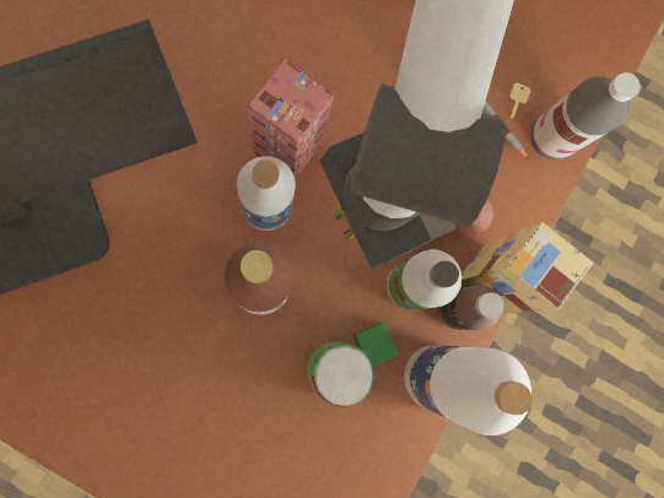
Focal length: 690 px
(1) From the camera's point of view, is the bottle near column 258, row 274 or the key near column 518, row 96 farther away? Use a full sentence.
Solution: Of the key near column 518, row 96 and the bottle near column 258, row 274, the more remote from the camera is the key.
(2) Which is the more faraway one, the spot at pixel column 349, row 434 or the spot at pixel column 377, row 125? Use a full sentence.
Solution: Measured from the camera, the farther of the spot at pixel column 349, row 434 and the spot at pixel column 377, row 125 is the spot at pixel column 349, row 434.
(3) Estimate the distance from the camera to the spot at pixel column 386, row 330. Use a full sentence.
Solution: The spot at pixel column 386, row 330 is at a depth of 91.9 cm.
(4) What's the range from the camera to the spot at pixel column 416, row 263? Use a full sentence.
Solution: Judging by eye, the spot at pixel column 416, row 263 is 81.3 cm from the camera.
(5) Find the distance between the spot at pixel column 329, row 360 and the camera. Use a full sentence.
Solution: The image puts the spot at pixel column 329, row 360 at a depth of 79.7 cm.
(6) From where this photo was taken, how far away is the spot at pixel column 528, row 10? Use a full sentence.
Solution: The spot at pixel column 528, row 10 sits 102.2 cm from the camera.
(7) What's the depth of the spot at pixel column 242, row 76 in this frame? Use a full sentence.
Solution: The spot at pixel column 242, row 76 sits 97.3 cm from the camera.
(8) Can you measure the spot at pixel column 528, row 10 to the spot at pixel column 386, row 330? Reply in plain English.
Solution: Straight-line distance, the spot at pixel column 528, row 10 to the spot at pixel column 386, row 330: 52.1 cm.
